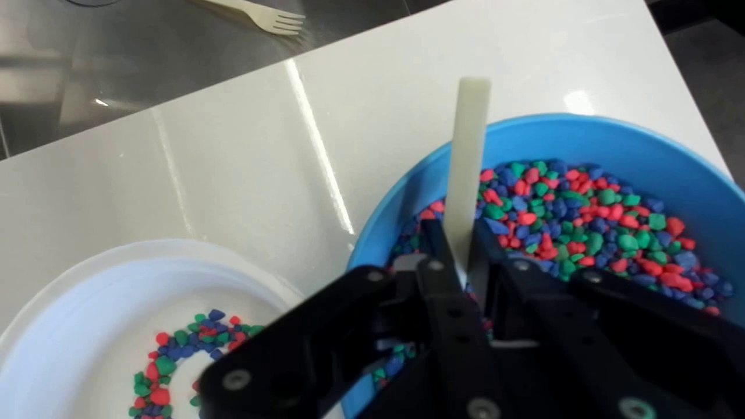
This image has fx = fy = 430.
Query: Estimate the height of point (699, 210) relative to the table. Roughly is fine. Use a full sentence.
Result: Point (699, 210) is 5 centimetres above the table.
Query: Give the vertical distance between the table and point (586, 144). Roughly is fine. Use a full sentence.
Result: Measured up from the table, point (586, 144) is at 5 centimetres.
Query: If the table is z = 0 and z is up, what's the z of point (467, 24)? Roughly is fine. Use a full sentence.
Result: Relative to the table, the height of point (467, 24) is 0 centimetres.
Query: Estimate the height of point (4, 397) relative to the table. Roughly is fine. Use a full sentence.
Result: Point (4, 397) is 5 centimetres above the table.
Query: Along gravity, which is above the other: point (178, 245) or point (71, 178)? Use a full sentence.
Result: Of point (178, 245) and point (71, 178), point (178, 245) is higher.
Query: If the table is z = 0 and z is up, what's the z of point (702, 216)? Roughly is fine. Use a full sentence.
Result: Relative to the table, the height of point (702, 216) is 5 centimetres.
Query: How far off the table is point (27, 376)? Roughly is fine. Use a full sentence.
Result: Relative to the table, the height of point (27, 376) is 5 centimetres.
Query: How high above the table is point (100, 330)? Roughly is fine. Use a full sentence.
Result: Relative to the table, the height of point (100, 330) is 3 centimetres.
